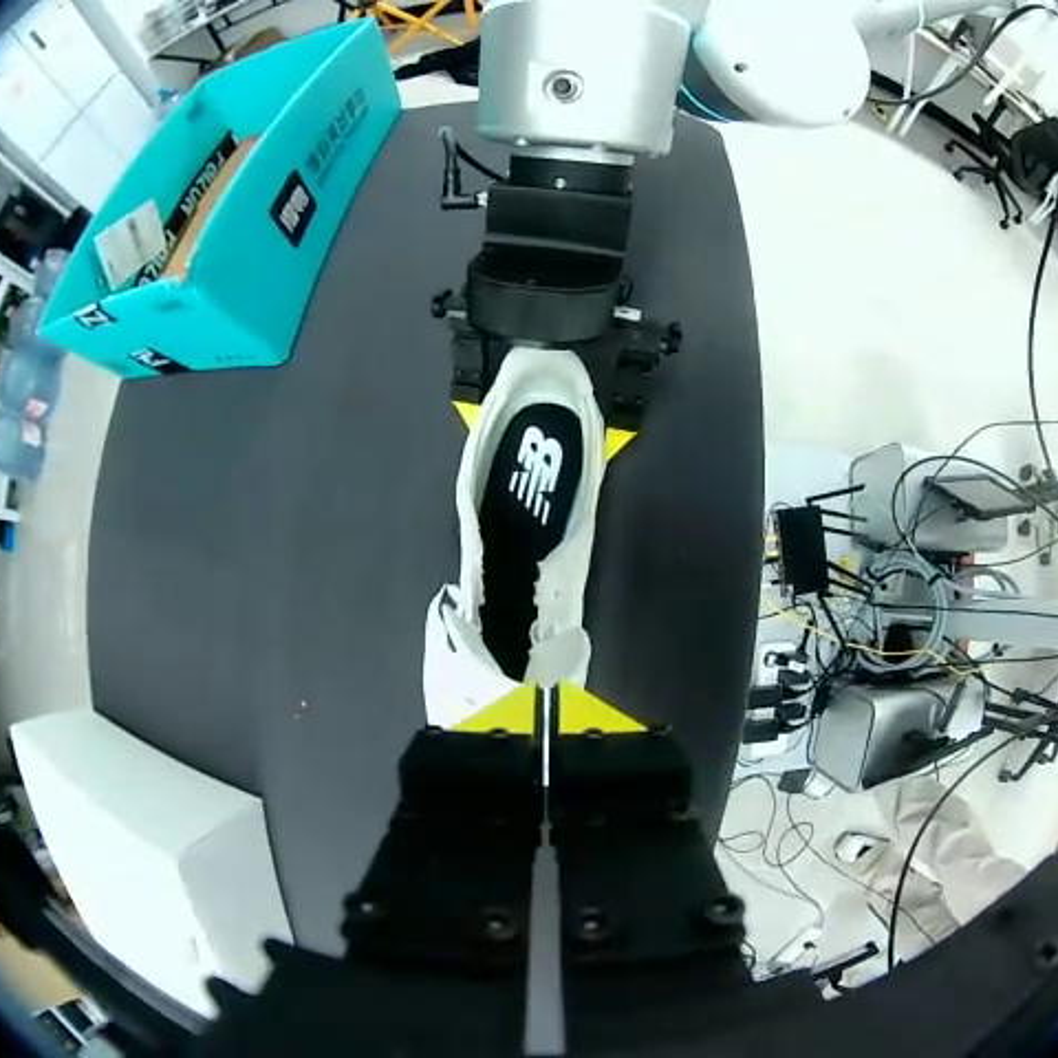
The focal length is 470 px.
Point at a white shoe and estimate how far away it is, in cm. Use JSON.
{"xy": [534, 452], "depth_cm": 30.3}
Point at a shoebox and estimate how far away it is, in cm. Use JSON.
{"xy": [190, 274], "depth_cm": 21.0}
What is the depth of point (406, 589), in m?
0.332
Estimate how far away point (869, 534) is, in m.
0.845
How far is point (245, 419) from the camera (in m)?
0.354
